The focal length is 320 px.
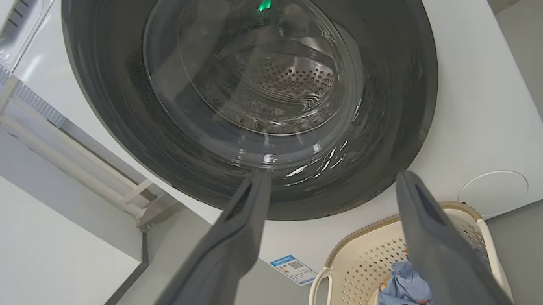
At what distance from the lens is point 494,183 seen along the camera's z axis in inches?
18.15

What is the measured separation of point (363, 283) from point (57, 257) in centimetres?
151.6

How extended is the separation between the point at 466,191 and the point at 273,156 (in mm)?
317

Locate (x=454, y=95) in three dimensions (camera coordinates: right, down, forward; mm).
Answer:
(235, -73, 380)

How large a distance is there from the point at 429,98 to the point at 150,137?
1.311 feet

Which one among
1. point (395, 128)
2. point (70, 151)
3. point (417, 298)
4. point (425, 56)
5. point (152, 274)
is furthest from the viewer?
point (70, 151)

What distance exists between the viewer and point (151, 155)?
0.523 metres

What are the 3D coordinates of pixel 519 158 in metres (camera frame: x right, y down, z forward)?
(0.362, 0.011, 0.420)

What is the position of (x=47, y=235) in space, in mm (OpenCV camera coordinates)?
(-962, 358, 1550)

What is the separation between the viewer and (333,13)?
32.9 cm

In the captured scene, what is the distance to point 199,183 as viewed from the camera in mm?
544

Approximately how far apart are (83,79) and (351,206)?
0.415 metres

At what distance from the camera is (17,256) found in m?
1.554

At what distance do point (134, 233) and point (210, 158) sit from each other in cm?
145.9

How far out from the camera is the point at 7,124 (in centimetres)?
162.4

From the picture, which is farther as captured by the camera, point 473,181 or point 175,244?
point 175,244

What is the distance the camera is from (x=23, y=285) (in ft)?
5.266

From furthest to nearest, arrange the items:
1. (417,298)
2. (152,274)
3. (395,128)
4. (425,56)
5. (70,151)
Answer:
(70,151) → (152,274) → (417,298) → (395,128) → (425,56)

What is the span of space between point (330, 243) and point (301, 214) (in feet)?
0.452

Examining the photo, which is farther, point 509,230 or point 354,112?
point 509,230

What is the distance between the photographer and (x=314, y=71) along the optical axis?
44.4cm

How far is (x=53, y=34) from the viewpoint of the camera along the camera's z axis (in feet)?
1.467
